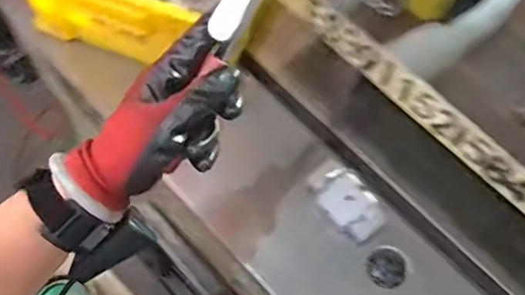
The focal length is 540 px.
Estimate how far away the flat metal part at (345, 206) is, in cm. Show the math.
Endpoints: (324, 175), (377, 232)
True size ≈ 8.5 cm
Size in the image = sqrt((377 - 324)^2 + (232 - 175)^2) = 78 px
Distance = focal length * true size / size in the image = 540 * 8.5 / 78 = 58.8 cm
